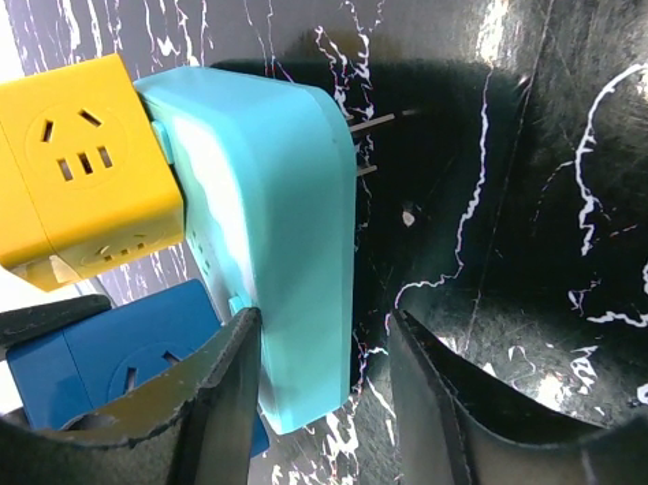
Operator: Checking: how far is pixel (133,23) from my camera right now?
A. 27.7 cm
B. 12.6 cm
Robot: A
Operator: what is the distance from camera to pixel (357,455) minus the distance to pixel (486,204)
A. 9.7 cm
B. 14.5 cm
Robot: A
Operator: distance camera pixel (502,45)
A. 6.7 cm
B. 11.3 cm
Robot: B
Operator: Which one is less deep in the scene, pixel (326,403) or pixel (278,339)?
A. pixel (326,403)
B. pixel (278,339)
Robot: B
Operator: Estimate the true distance between pixel (133,23) and pixel (357,455).
A. 43.3 cm
B. 23.8 cm
C. 78.7 cm
Robot: B
